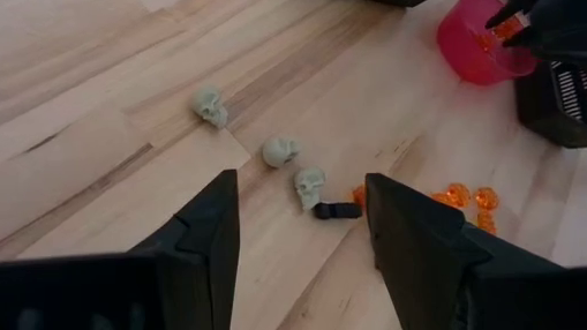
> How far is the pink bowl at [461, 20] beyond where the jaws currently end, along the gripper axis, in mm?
About 336 mm, forward only.
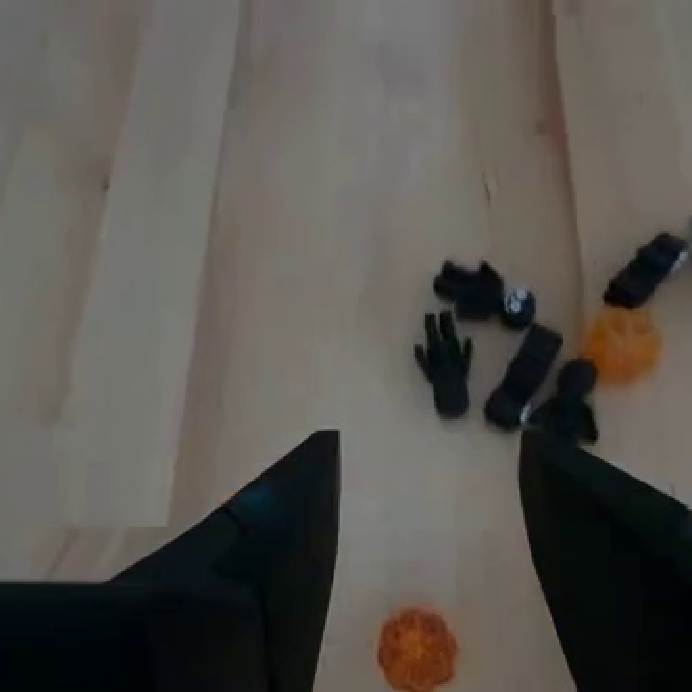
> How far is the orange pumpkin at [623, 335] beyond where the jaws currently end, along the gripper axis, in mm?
About 90 mm, forward only.
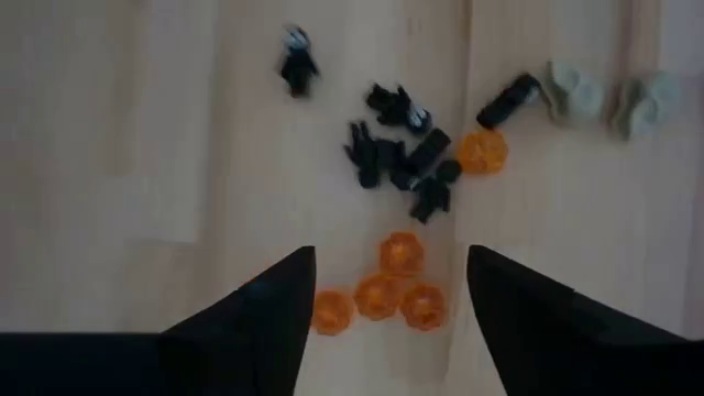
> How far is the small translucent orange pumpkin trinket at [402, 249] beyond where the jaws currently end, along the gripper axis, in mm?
About 67 mm, forward only.
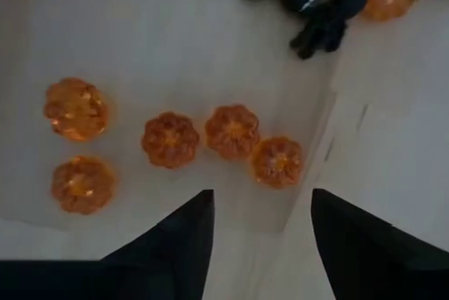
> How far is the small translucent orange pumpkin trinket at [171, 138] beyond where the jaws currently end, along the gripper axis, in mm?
About 16 mm, forward only.
